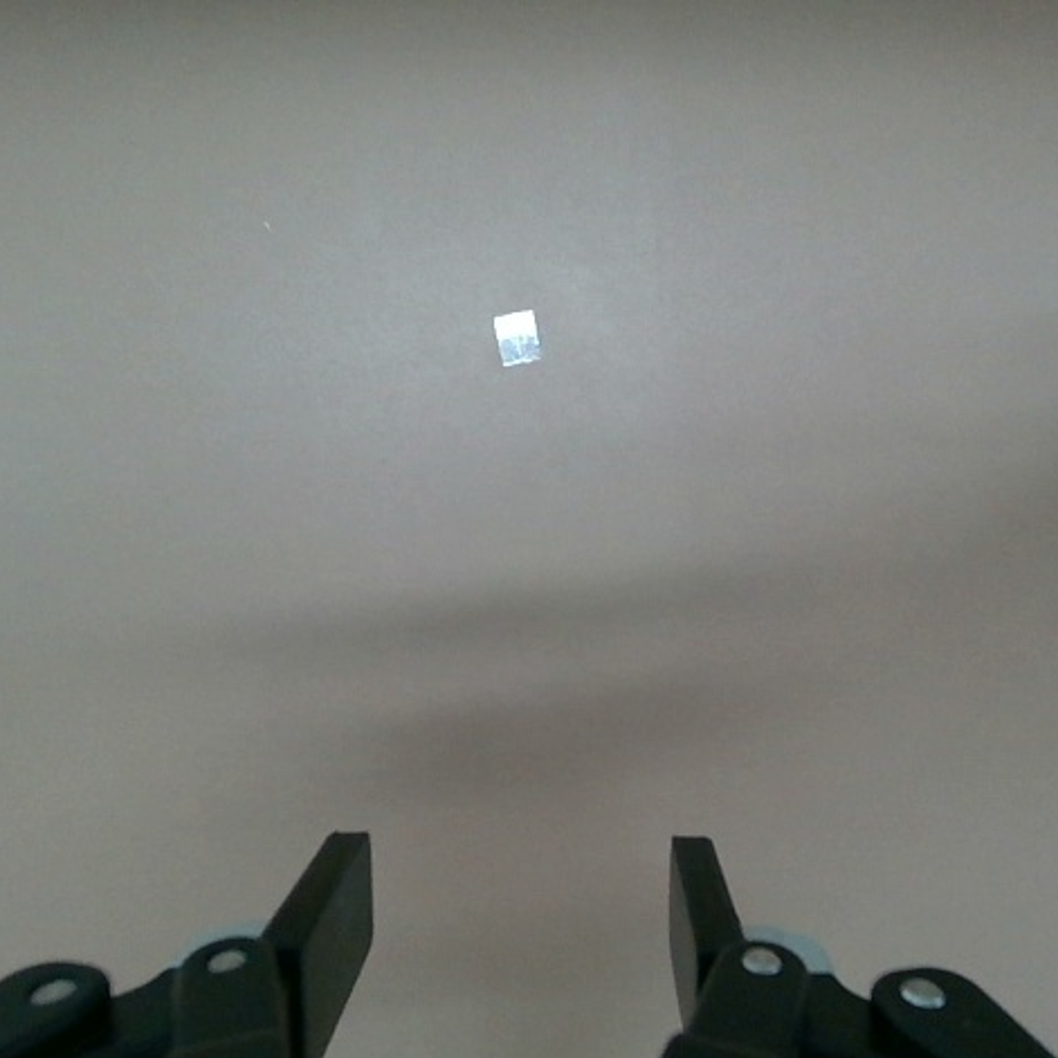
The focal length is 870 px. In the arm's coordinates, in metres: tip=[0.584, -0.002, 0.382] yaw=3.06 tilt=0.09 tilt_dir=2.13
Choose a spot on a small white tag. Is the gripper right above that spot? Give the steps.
Small white tag: at (515, 331)
Spot straight below the gripper: (527, 551)
Offset right in the picture ≈ -0.004 m
Offset up in the picture ≈ 0.135 m
Picture right, in the arm's axes = (cos(yaw), sin(yaw)) = (cos(3.06), sin(3.06)) = (-0.997, 0.082)
Picture up, in the arm's axes = (-sin(yaw), cos(yaw)) = (-0.082, -0.997)
Move = offset right × picture right + offset up × picture up = -0.004 × (-0.997, 0.082) + 0.135 × (-0.082, -0.997) = (-0.007, -0.135) m
Goal = tip + move = (0.584, -0.002) + (-0.007, -0.135) = (0.577, -0.137) m
Distance to move = √((-0.007)² + (-0.135)²) = 0.135 m
Lined up (within 0.02 m)? 0.135 ≥ 0.02, so no
